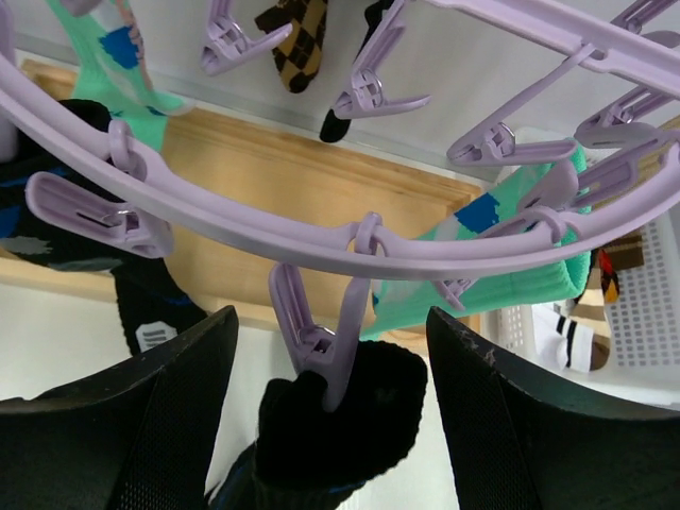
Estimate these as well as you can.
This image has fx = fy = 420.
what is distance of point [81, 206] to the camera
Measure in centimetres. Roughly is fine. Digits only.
13
